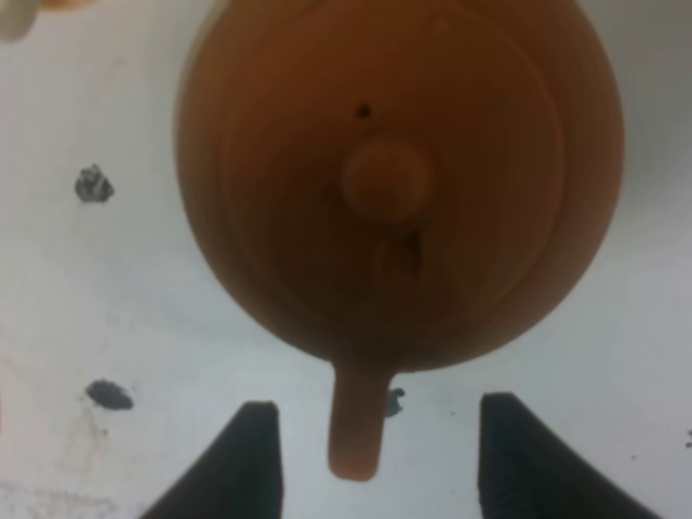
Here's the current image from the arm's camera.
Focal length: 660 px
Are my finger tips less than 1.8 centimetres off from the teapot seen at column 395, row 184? nope
